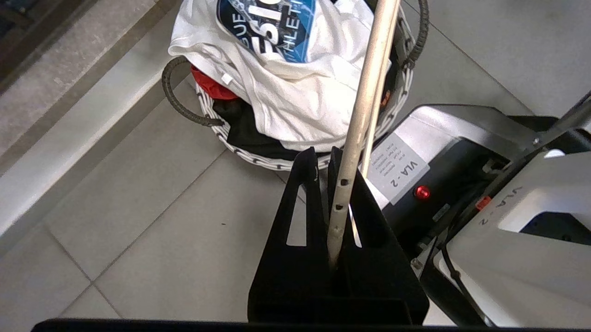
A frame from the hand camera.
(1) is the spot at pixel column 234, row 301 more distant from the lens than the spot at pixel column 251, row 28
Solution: Yes
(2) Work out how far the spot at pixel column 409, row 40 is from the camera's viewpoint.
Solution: 49.4 cm
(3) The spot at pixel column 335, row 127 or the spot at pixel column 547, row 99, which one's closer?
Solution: The spot at pixel column 335, row 127
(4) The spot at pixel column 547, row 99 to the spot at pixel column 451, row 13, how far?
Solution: 35.4 cm
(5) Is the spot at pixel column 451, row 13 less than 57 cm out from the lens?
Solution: No
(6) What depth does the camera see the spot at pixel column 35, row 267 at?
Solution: 89.2 cm
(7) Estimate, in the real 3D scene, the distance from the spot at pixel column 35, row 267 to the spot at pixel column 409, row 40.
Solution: 116.2 cm
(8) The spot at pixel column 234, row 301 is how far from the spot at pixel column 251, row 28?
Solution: 73.5 cm
